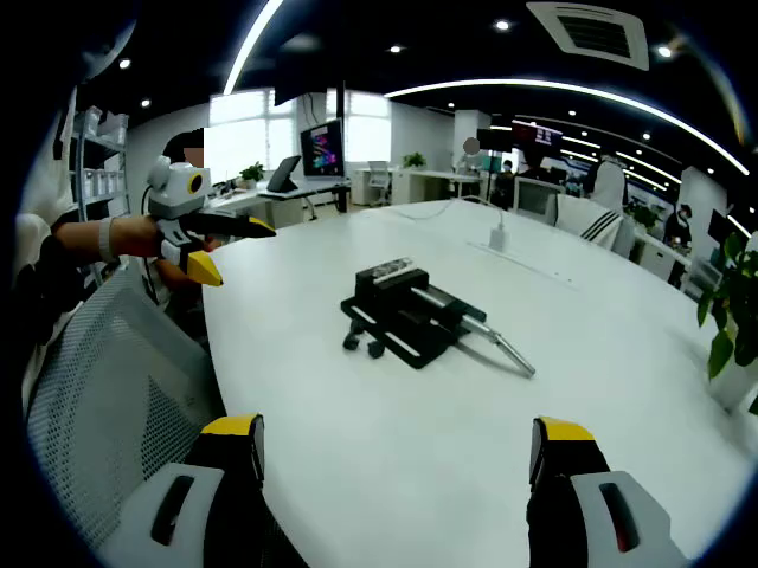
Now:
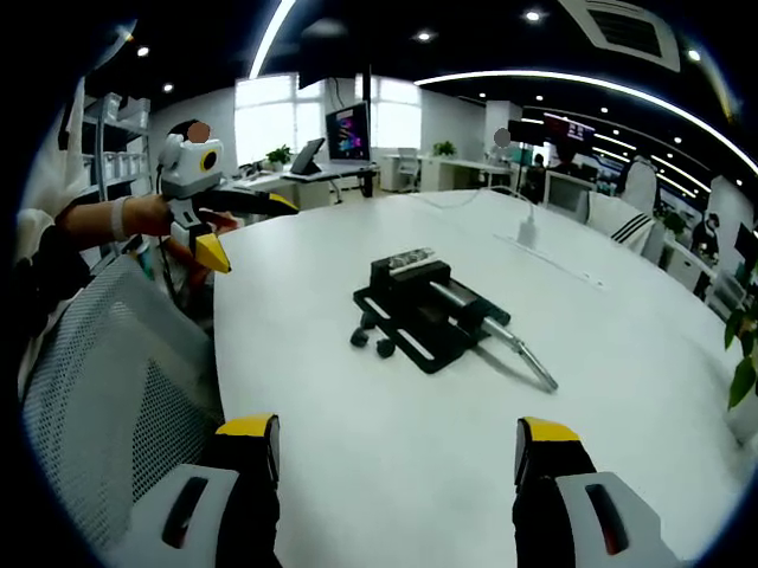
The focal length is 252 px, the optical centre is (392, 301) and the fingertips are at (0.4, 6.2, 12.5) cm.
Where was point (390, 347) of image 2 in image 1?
[379, 348]
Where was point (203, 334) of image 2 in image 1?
[199, 347]
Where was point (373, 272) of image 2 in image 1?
[358, 282]
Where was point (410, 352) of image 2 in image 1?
[398, 351]
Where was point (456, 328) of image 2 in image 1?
[438, 327]
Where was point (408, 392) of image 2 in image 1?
[396, 389]
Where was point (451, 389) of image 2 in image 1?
[438, 384]
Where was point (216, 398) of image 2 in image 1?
[217, 409]
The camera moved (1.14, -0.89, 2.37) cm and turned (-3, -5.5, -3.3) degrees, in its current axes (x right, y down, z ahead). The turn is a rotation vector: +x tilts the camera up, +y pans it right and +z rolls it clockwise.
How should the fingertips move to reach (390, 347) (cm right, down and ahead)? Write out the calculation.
In image 1: (379, 348)
Lens distortion: too large to triangulate
Estimated depth: about 23.6 cm
Right of the camera = (x - centre x) * depth / focal length = (390 - 392) * 23.6 / 252 = -0.2 cm
Down from the camera = (y - centre y) * depth / focal length = (347 - 301) * 23.6 / 252 = 4.3 cm
Offset = (right, down, depth) - fingertips = (-0.2, 4.3, 23.6) - (0.4, 6.2, 12.5) = (-0.6, -1.9, 11.1) cm
Between the fingers? no
